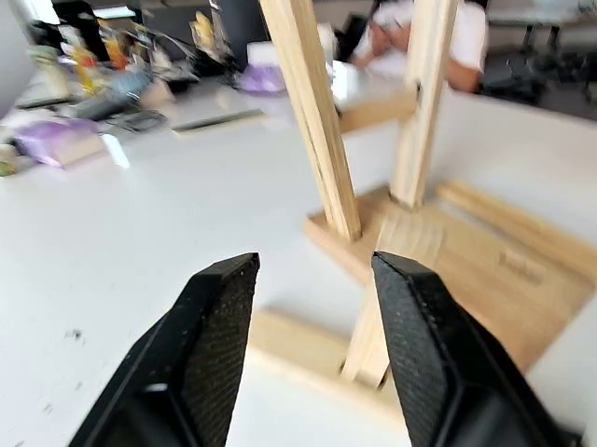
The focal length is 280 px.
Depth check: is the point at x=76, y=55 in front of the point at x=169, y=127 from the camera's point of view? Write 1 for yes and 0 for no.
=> 0
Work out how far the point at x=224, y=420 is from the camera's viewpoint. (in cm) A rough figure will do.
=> 7 centimetres
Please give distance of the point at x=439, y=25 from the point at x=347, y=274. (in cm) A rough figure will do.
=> 23 centimetres
